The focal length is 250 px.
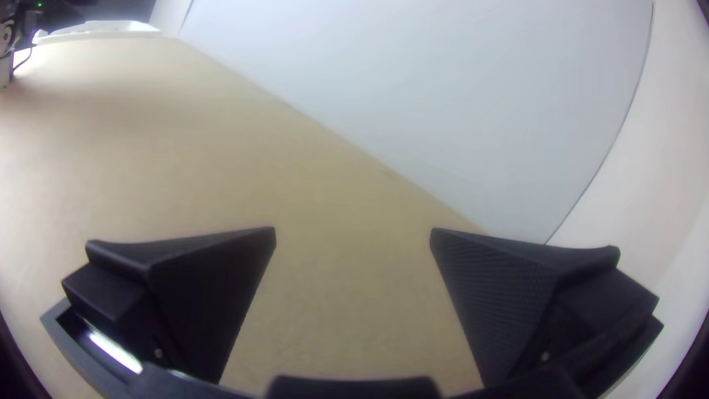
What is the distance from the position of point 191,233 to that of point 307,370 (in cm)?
15.0

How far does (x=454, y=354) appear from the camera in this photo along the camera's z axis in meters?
0.200

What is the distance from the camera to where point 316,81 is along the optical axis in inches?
30.78

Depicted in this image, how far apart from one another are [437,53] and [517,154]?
371 millimetres

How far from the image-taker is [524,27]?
518 mm

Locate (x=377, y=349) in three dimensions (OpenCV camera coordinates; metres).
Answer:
(0.019, 0.156, 0.179)

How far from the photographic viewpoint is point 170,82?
388 mm

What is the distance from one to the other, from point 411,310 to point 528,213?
63.8 cm

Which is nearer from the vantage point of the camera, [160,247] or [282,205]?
[160,247]

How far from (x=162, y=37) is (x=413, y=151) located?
0.965m

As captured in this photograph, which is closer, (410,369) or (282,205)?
(410,369)

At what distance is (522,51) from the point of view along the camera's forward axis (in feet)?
1.778

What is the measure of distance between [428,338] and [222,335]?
22.5 centimetres

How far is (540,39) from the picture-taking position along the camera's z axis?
510 mm

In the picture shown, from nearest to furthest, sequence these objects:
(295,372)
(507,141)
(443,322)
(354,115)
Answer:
(295,372)
(443,322)
(507,141)
(354,115)

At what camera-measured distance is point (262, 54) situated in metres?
0.823

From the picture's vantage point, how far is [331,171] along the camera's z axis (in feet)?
1.373

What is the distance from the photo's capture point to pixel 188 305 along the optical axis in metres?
0.048

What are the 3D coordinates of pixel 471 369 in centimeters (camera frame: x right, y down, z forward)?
(12.4, 21.4, 18.5)

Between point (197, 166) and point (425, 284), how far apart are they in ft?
1.020

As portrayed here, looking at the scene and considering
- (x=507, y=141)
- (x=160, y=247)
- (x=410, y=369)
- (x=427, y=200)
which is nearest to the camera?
(x=160, y=247)

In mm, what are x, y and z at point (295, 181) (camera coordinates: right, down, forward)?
(-82, 16, 340)

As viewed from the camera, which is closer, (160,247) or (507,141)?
(160,247)
